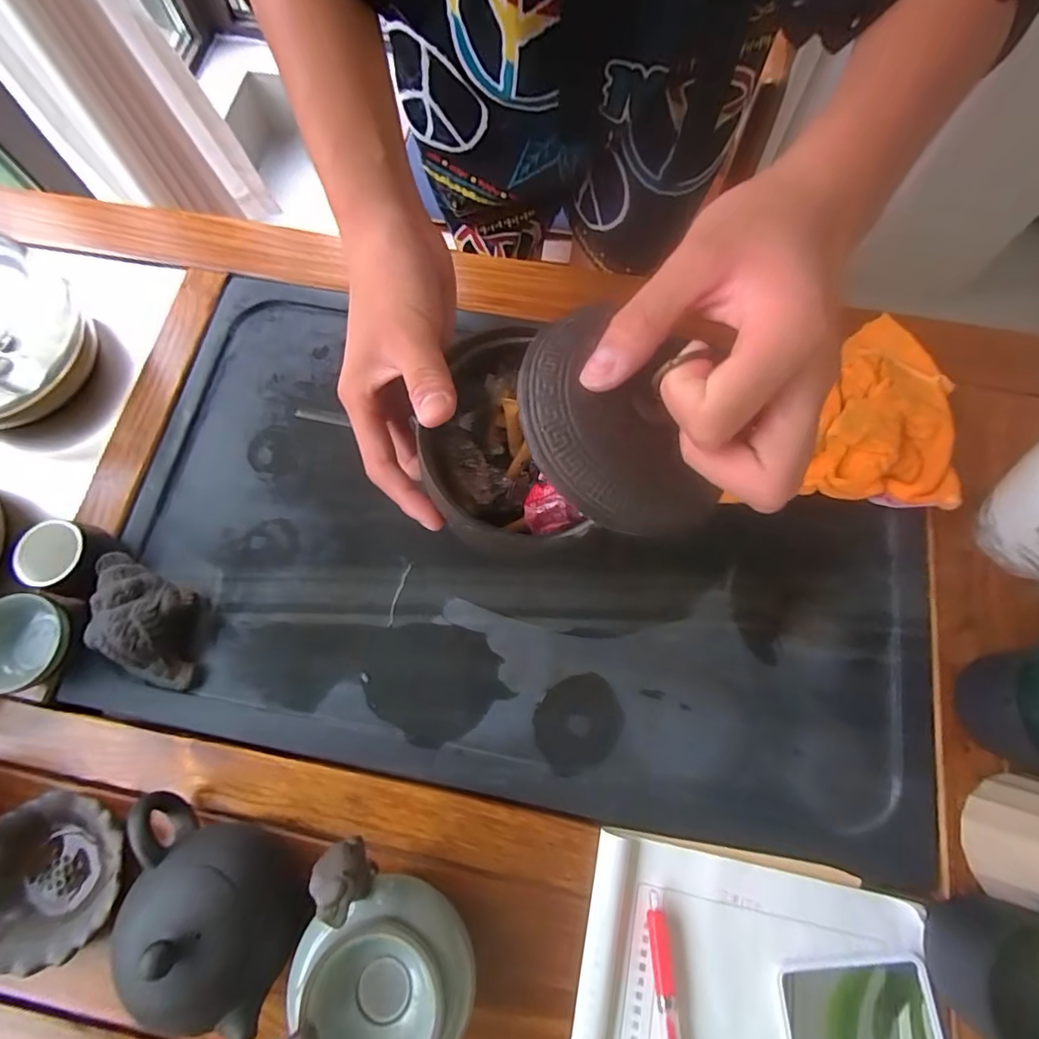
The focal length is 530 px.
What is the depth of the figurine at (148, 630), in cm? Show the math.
Opposite edges: (88, 601), (197, 664)
Actual span ≈ 8.7 cm
Span in the image = √((197 - 88)² + (664 - 601)²) = 126 px
Distance from the camera = focal length × actual span / span in the image = 530 × 8.7 / 126 = 36.6 cm
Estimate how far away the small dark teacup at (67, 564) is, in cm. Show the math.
Opposite edges: (28, 528), (122, 551)
Actual span ≈ 6.9 cm
Span in the image = √((122 - 28)² + (551 - 528)²) = 97 px
Distance from the camera = focal length × actual span / span in the image = 530 × 6.9 / 97 = 37.7 cm
